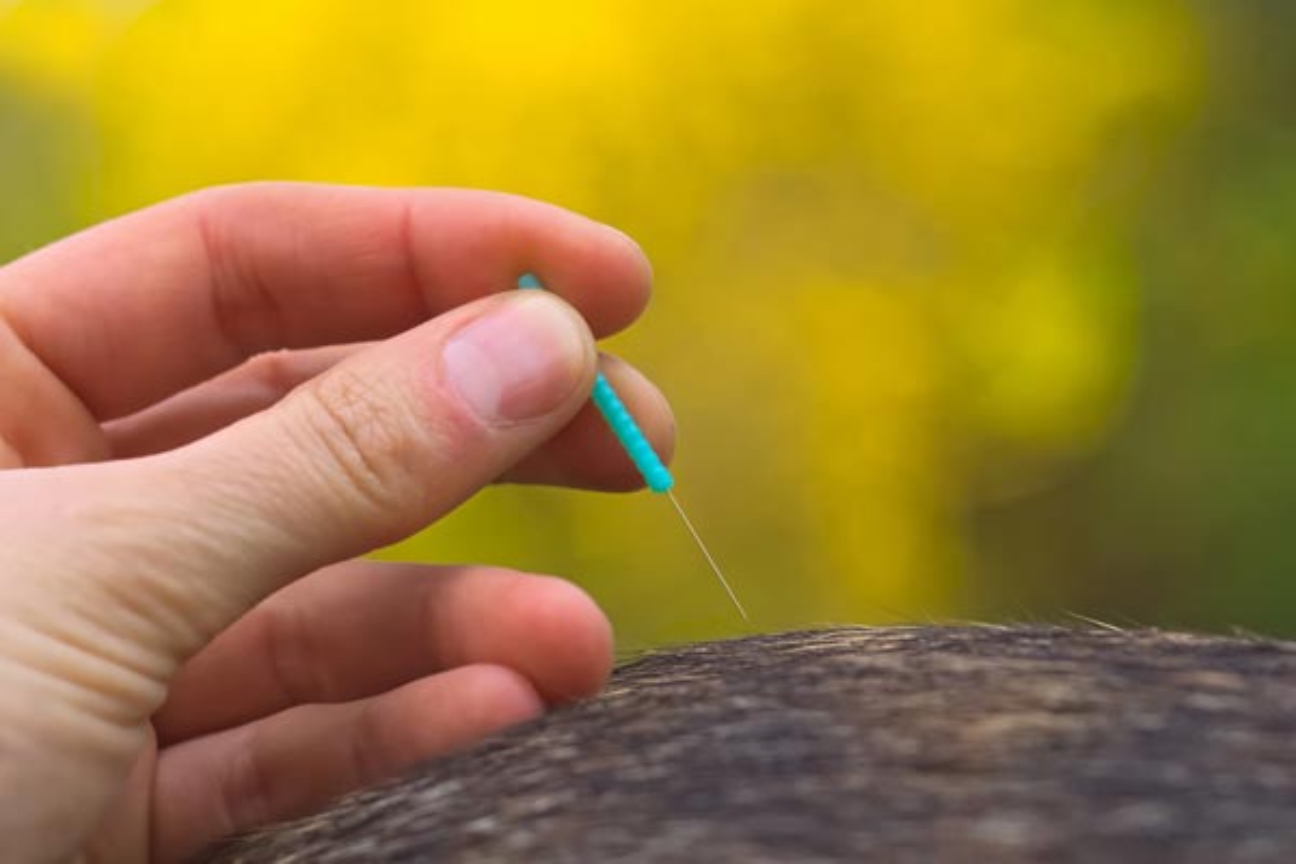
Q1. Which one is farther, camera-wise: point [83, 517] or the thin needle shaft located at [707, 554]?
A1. thin needle shaft located at [707, 554]

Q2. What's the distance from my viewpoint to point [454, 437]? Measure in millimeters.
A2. 240

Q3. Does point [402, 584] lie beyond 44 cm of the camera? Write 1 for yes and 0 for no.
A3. 0

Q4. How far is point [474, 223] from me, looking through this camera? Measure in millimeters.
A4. 288

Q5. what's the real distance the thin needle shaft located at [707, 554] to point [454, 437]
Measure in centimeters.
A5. 6.4

